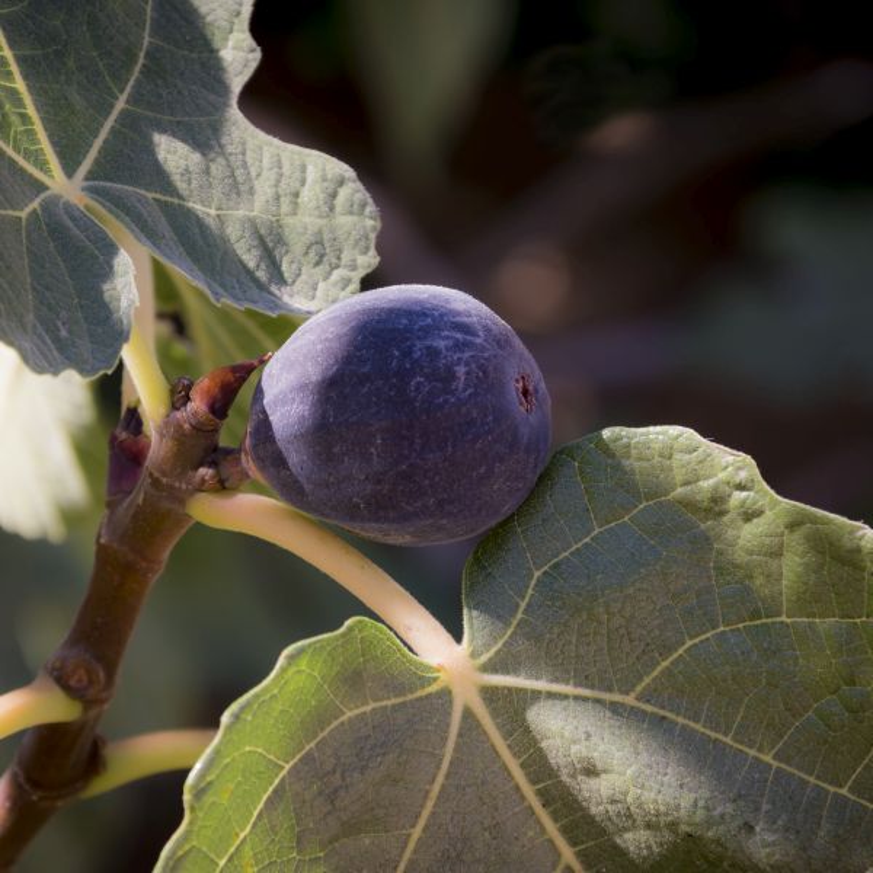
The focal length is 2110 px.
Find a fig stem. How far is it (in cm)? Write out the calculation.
Position in the image: (329, 563)
Opposite edges: (198, 493), (457, 645)
Span in the image = √((457 − 198)² + (645 − 493)²) = 300 px
True span ≈ 5.0 cm
Distance = focal length × true span ÷ span in the image = 2110 × 5.0 ÷ 300 = 35.2 cm
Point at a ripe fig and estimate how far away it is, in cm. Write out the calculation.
Position in the image: (402, 416)
Opposite edges: (250, 419), (547, 413)
Span in the image = √((547 − 250)² + (419 − 413)²) = 297 px
True span ≈ 4.7 cm
Distance = focal length × true span ÷ span in the image = 2110 × 4.7 ÷ 297 = 33.4 cm
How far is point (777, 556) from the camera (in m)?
0.346
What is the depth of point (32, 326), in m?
0.349
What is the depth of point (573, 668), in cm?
35.3
